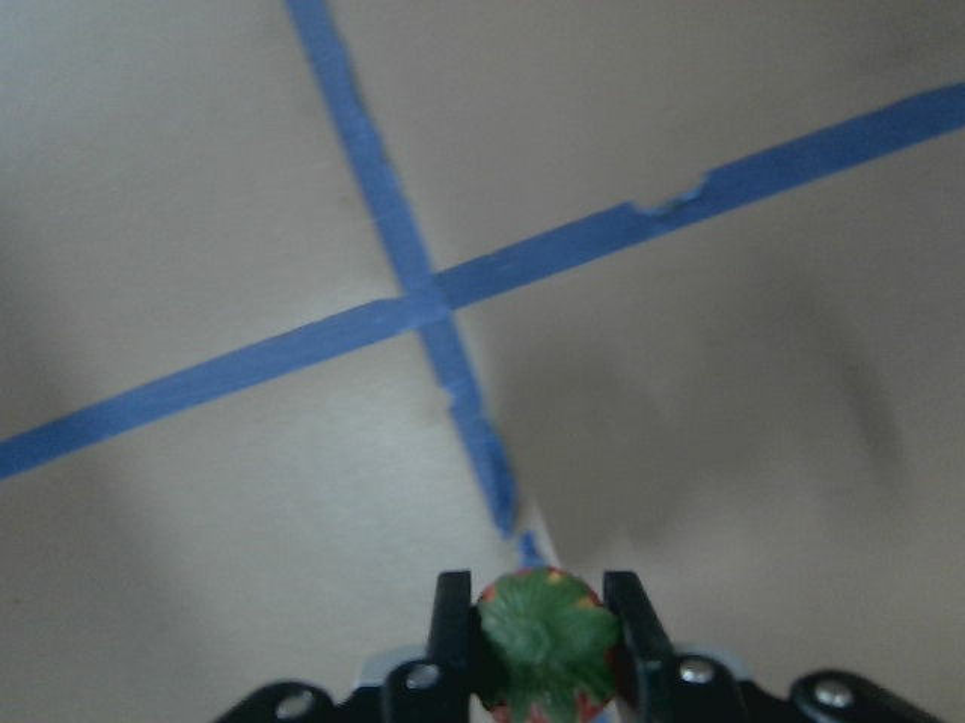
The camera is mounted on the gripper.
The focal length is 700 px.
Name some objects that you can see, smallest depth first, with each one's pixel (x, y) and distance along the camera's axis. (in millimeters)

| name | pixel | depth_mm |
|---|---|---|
| blue tape | [846, 145] | 151 |
| blue tape | [377, 181] | 165 |
| blue tape | [355, 329] | 172 |
| blue tape | [531, 556] | 176 |

